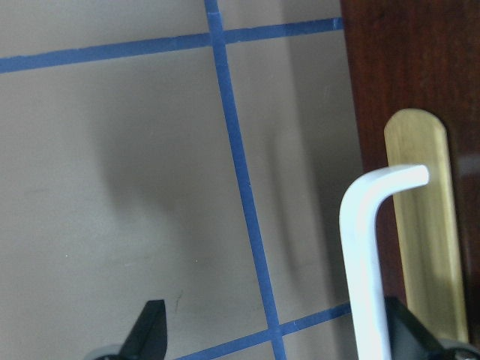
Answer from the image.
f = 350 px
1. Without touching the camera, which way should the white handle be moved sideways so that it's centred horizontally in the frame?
Left.
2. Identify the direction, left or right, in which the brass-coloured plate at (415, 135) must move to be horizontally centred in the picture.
Left.
